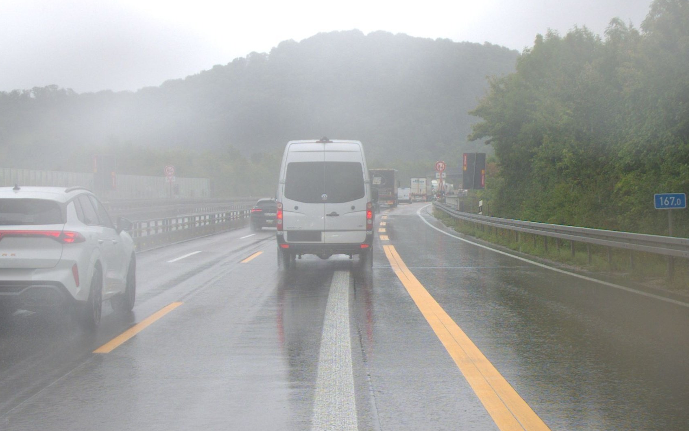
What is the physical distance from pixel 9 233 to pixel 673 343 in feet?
44.1

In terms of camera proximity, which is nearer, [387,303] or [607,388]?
[607,388]

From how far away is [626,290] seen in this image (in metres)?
23.9

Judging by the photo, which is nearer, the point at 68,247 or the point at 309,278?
the point at 68,247

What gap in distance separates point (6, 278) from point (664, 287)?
1287 cm

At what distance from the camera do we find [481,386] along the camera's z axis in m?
11.1

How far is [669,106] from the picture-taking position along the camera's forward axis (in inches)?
1506

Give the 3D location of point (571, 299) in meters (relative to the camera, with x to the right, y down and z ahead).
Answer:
(3.89, 1.42, 23.96)

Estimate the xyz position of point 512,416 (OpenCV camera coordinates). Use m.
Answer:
(1.15, 1.37, 9.59)

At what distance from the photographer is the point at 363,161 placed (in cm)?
2742

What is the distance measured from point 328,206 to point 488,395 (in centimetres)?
1688

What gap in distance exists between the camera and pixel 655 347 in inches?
933

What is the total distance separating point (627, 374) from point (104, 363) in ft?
39.8

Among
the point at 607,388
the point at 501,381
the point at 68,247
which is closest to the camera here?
the point at 501,381

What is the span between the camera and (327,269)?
27394mm

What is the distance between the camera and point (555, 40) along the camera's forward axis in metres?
72.2

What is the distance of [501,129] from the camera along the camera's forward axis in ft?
251

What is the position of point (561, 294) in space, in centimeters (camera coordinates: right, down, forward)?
(378, 136, 2429)

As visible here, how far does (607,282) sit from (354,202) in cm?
556

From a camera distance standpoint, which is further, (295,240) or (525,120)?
(525,120)

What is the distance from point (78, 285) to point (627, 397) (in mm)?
12392

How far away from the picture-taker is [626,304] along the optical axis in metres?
23.7

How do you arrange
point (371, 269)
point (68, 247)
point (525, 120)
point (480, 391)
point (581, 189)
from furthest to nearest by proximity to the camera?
point (525, 120)
point (581, 189)
point (371, 269)
point (68, 247)
point (480, 391)
